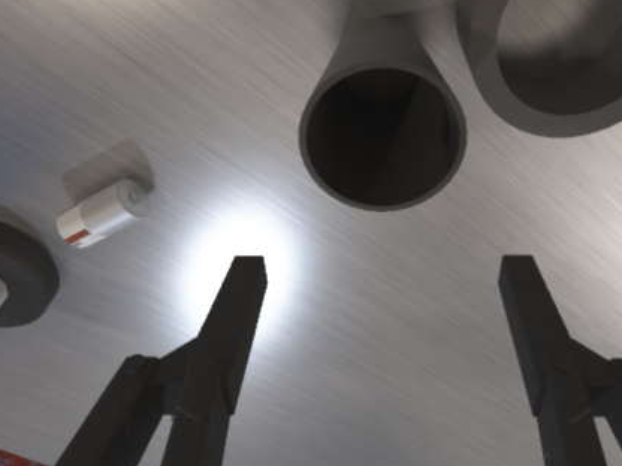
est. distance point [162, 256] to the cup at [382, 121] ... 191 mm
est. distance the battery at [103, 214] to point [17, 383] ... 244 mm
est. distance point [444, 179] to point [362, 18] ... 107 mm
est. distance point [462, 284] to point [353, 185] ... 176 mm
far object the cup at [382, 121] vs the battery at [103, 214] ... The battery
